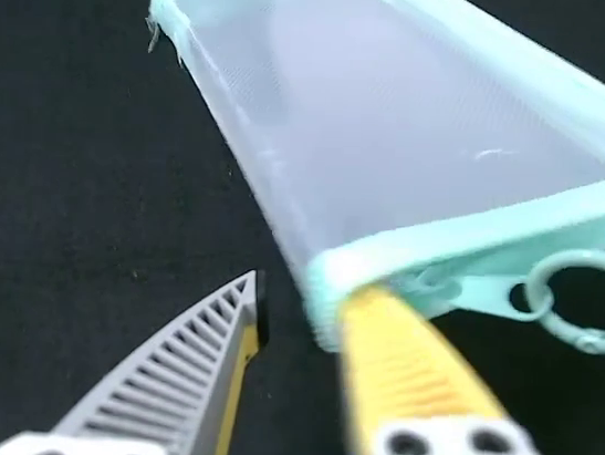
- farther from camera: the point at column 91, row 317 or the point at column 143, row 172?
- the point at column 143, row 172
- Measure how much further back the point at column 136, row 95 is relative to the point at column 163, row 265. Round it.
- approximately 3 inches
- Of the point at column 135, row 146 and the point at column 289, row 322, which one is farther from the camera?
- the point at column 135, row 146
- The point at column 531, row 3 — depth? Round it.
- approximately 12 inches
